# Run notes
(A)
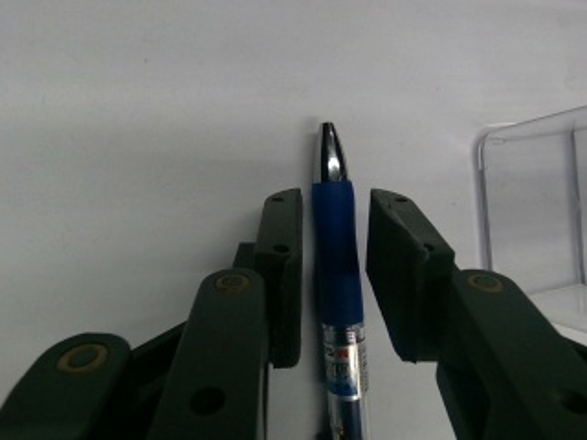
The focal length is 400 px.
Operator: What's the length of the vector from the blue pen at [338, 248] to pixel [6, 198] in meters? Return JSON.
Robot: {"value_m": 0.078}
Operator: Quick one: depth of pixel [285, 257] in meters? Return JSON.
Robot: {"value_m": 0.071}
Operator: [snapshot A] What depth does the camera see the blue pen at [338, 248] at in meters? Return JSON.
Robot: {"value_m": 0.098}
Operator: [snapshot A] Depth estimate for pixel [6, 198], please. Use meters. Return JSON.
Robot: {"value_m": 0.092}
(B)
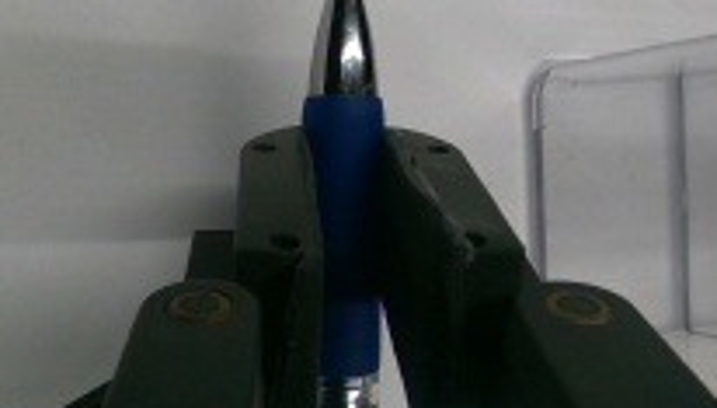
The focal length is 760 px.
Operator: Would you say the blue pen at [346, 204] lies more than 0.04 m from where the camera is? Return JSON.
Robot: {"value": true}
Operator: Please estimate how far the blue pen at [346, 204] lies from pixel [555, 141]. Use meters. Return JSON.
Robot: {"value_m": 0.069}
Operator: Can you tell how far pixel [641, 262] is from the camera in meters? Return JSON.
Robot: {"value_m": 0.170}
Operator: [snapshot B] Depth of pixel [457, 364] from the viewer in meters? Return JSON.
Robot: {"value_m": 0.082}
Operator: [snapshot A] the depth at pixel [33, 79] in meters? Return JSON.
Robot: {"value_m": 0.093}
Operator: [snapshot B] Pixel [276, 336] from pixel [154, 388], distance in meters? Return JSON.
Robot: {"value_m": 0.019}
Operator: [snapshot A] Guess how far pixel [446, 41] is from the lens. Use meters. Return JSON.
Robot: {"value_m": 0.125}
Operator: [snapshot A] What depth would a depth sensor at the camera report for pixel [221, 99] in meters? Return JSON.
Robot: {"value_m": 0.106}
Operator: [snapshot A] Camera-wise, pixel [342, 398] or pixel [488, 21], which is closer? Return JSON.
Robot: {"value": "pixel [342, 398]"}
